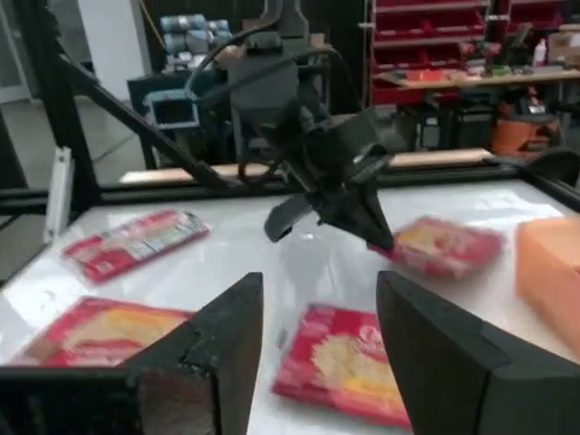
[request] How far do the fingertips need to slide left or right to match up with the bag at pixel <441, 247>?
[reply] It's 17 cm to the right.
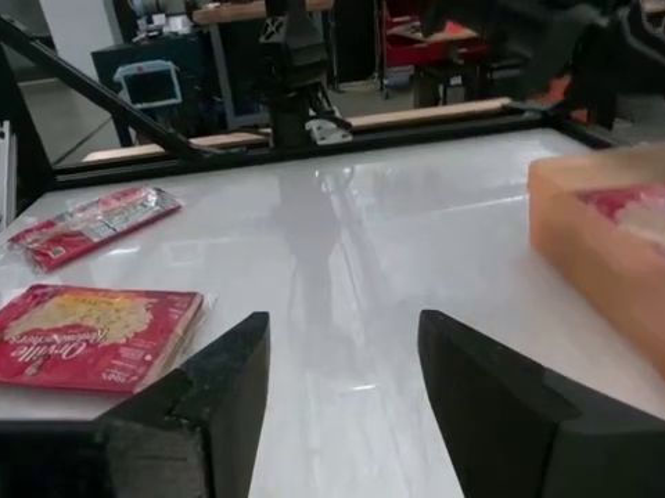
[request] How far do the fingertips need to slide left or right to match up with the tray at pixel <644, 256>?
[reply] It's 18 cm to the right.
